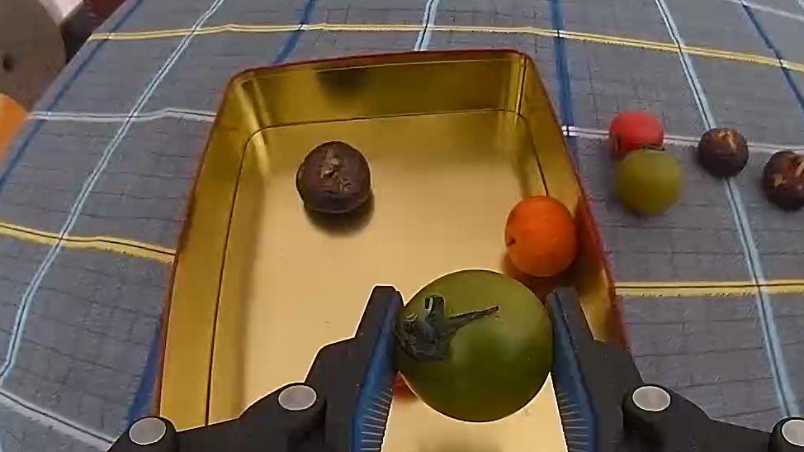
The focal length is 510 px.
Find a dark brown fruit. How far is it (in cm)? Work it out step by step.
Pixel: (333, 181)
Endpoints: (295, 182), (370, 174)
Size in the image = sqrt((370 - 295)**2 + (182 - 174)**2) = 75 px
True size ~ 4.0 cm
Distance from the camera = focal length * true size / size in the image = 510 * 4.0 / 75 = 27.2 cm
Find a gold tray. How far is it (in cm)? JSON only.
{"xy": [457, 136], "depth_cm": 30.7}
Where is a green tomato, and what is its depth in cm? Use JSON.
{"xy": [494, 368], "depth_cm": 10.1}
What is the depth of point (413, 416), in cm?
19.8
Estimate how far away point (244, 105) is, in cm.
27.5
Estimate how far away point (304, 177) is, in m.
0.254
